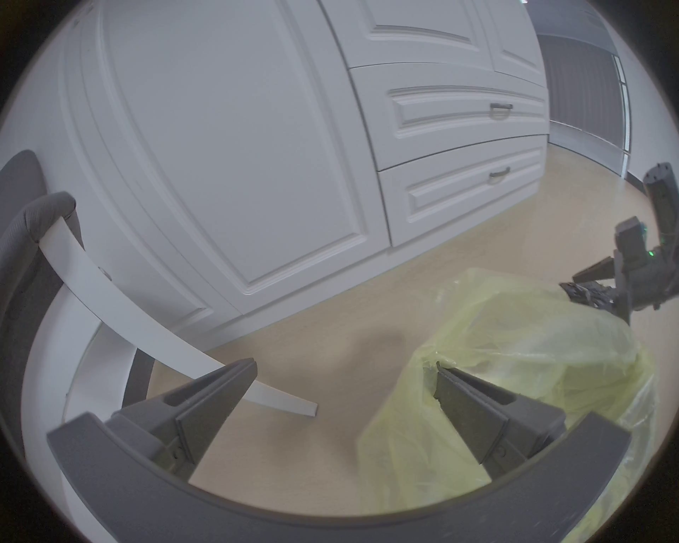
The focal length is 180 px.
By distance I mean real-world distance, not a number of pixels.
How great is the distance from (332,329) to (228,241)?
29.1 centimetres

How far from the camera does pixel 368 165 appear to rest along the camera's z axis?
297 millimetres

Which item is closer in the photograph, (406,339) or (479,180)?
(406,339)

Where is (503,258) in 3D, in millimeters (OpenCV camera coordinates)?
(438, -37, 386)

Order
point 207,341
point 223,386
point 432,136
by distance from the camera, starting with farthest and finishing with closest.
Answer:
point 207,341 → point 432,136 → point 223,386

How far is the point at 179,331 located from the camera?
382 mm

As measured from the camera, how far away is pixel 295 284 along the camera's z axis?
1.356 ft

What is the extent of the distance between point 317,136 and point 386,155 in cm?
12.9

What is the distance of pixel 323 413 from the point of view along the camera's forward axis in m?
0.29

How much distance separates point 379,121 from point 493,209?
50.3 cm

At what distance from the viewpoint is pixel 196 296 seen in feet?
1.13

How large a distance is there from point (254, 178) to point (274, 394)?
0.32m

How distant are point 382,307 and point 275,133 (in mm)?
400

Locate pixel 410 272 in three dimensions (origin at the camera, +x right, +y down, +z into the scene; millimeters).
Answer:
(188, 0, 464)

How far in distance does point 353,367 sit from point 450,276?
31.3 cm

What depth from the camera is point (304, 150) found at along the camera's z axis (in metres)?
0.26

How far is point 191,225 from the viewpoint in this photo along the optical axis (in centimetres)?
26.1

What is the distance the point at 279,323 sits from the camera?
0.48 metres

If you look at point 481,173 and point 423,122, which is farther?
point 481,173

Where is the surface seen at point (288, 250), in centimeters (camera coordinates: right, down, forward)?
(-10.1, -4.3, 35.7)

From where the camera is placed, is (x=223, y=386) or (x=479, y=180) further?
(x=479, y=180)

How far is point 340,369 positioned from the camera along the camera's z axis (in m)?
0.34

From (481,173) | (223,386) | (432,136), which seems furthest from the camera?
(481,173)
